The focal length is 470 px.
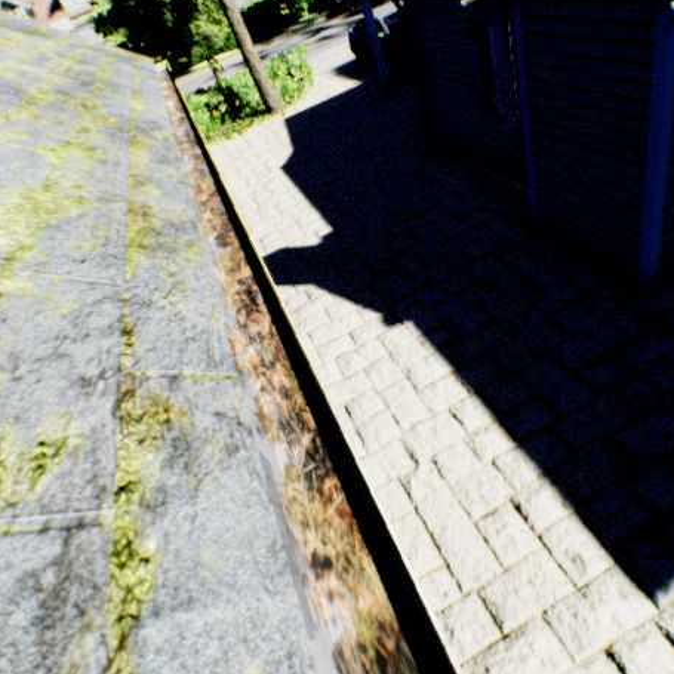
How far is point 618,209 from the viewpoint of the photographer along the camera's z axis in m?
5.16

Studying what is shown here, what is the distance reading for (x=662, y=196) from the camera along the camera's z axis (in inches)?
182

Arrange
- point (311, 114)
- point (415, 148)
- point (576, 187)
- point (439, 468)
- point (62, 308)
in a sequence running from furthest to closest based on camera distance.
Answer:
point (311, 114) > point (415, 148) > point (576, 187) > point (439, 468) > point (62, 308)

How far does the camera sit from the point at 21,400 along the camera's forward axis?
104cm

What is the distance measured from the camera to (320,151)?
468 inches

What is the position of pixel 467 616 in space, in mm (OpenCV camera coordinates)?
(1025, 2157, 3844)

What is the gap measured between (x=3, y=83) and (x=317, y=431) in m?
3.66

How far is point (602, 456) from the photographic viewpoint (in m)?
4.29

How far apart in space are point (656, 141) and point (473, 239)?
3104 millimetres

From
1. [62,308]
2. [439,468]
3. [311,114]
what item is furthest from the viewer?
[311,114]

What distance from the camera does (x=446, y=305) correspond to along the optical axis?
634cm

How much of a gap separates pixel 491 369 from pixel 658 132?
285cm

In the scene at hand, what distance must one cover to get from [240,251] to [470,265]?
16.7ft

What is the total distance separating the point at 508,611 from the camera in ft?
12.4

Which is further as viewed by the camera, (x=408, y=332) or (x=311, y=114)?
(x=311, y=114)

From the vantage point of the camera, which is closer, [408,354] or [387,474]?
[387,474]

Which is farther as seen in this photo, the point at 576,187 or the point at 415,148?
the point at 415,148

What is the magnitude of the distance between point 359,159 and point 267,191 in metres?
2.32

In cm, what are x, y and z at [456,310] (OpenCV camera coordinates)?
(160, -37, 622)

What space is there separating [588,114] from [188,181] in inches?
168

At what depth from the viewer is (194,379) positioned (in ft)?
4.15

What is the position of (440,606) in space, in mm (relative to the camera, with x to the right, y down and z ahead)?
(842, 2138, 3960)

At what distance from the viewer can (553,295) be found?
5.82 meters
